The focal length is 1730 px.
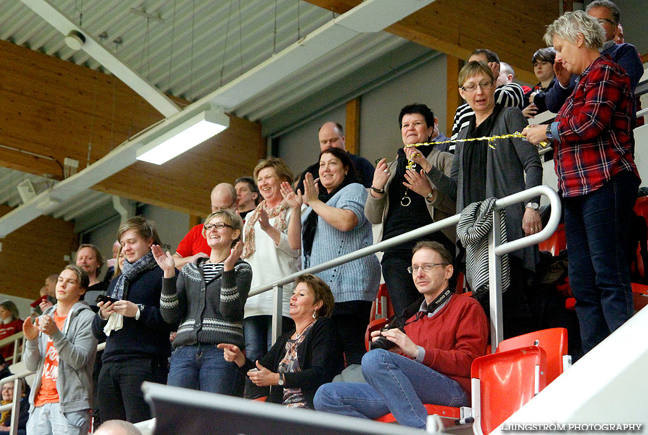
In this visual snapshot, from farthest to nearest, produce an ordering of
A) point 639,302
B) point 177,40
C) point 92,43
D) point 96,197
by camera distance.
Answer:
point 96,197 > point 177,40 > point 92,43 > point 639,302

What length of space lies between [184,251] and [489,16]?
15.8ft

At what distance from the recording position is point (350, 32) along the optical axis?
1245 centimetres

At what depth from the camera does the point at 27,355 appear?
9430mm

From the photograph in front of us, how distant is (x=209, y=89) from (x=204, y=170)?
954 millimetres

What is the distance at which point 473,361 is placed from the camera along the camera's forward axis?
5.93m

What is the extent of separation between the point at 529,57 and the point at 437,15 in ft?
4.15

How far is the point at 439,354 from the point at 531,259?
2.44ft

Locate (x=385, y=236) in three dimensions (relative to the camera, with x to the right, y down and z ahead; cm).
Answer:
(28, 9, 784)

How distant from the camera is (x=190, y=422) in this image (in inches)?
93.1

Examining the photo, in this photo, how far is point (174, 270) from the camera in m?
8.20

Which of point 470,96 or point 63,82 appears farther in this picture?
point 63,82

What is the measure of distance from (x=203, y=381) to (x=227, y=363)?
136 millimetres

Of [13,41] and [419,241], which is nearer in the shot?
[419,241]

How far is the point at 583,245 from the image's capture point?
5977 millimetres

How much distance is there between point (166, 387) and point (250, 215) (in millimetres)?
7118

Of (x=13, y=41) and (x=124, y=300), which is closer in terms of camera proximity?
(x=124, y=300)

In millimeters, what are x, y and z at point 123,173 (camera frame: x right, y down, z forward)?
(-2244, -490, 19375)

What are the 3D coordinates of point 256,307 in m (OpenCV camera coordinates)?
(-0.33, 0.45, 8.60)

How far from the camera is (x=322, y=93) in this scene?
19953mm

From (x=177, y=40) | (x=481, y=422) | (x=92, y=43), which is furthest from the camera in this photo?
(x=177, y=40)

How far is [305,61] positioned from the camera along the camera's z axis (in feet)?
44.9

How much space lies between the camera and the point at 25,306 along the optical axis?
89.7ft
